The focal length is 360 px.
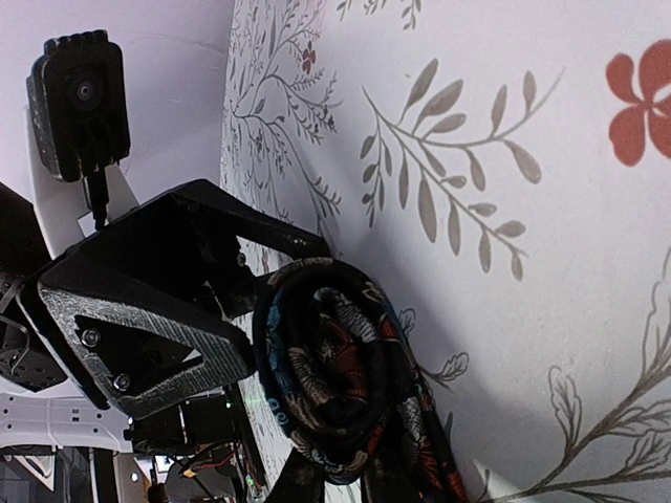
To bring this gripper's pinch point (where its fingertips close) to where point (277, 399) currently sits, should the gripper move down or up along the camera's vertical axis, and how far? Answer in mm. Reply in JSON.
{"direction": "up", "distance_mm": 19}

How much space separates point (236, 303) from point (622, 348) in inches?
5.90

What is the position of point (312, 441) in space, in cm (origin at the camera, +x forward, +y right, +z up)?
(7.0, -0.5, -4.2)

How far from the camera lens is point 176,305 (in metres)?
0.09

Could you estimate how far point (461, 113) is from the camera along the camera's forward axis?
63 mm

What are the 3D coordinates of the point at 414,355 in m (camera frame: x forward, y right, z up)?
(0.084, 0.019, -0.026)

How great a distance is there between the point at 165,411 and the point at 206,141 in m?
0.35

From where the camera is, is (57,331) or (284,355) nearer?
(284,355)

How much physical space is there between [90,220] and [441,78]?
0.15 m

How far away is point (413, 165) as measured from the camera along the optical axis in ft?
0.26

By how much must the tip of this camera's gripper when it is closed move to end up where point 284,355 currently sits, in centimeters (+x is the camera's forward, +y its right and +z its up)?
(-1.3, -1.4, 2.7)

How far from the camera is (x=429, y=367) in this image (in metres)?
0.08

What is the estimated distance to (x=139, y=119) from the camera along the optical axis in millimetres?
391

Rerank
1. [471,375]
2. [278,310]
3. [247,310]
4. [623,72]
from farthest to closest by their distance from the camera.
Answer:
1. [247,310]
2. [278,310]
3. [471,375]
4. [623,72]

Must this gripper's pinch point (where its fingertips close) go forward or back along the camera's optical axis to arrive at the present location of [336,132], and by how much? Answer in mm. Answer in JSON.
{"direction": "forward", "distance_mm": 21}

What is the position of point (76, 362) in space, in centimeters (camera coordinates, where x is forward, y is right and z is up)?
(11.4, -10.6, -4.6)

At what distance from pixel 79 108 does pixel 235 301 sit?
0.350 ft

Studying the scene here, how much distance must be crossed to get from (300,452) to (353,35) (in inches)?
4.52

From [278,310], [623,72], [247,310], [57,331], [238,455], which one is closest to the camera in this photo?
[623,72]

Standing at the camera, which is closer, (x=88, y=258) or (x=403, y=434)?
(x=403, y=434)

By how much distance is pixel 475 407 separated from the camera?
0.07 metres

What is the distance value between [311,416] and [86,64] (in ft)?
0.45

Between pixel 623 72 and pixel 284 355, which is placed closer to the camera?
pixel 623 72

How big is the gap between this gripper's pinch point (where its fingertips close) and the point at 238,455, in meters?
0.42

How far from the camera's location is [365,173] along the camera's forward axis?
0.10 meters

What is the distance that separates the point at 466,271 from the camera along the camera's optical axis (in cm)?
6.7

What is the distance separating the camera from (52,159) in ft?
0.33
